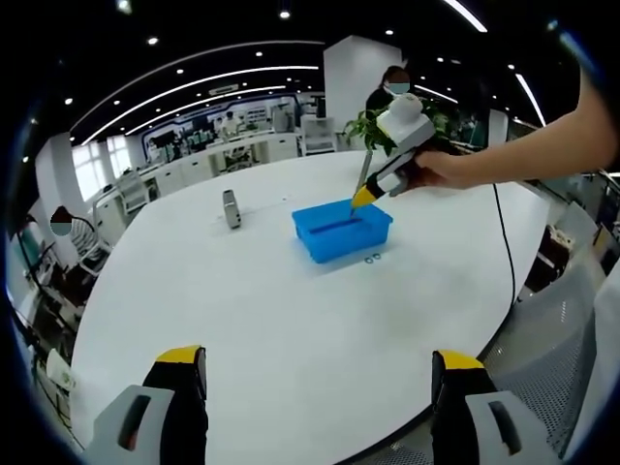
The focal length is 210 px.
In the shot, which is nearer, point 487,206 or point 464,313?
point 464,313

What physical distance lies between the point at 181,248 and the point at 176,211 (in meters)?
0.310

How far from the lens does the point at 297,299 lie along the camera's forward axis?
292 millimetres

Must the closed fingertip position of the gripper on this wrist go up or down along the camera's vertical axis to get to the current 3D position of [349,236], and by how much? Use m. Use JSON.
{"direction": "up", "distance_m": 0.084}

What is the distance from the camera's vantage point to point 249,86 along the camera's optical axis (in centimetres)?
387.7

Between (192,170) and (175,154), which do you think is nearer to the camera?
(192,170)

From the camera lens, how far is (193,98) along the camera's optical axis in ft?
11.215

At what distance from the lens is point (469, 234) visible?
40.1 centimetres

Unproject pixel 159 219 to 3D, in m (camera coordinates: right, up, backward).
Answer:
(-0.600, 0.120, -0.579)

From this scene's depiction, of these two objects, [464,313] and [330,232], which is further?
[330,232]

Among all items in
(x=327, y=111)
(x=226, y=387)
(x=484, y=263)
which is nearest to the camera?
(x=226, y=387)

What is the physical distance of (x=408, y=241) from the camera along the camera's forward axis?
39.1 cm

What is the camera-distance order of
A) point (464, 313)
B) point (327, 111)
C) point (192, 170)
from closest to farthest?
point (464, 313) → point (192, 170) → point (327, 111)

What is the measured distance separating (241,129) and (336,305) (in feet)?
17.608

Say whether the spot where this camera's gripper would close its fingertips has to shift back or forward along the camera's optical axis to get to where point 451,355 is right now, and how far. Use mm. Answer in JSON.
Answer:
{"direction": "back", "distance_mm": 31}

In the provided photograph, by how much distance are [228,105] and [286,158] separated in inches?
142.36

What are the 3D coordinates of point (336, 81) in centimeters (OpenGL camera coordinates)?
(26.0, 280.9, -251.3)

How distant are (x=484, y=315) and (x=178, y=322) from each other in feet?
1.584

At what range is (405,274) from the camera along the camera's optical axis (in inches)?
12.54

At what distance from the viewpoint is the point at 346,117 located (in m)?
2.758

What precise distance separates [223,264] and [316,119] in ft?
8.905

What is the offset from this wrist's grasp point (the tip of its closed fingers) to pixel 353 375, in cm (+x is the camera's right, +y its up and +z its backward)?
(3.3, -8.1, -8.3)

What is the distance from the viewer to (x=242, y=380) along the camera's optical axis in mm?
194

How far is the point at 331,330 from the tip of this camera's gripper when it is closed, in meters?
0.141

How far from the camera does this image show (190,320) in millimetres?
260

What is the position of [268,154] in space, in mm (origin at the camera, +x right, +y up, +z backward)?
(-676, 1262, -2384)

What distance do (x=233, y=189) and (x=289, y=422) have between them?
29.86 inches
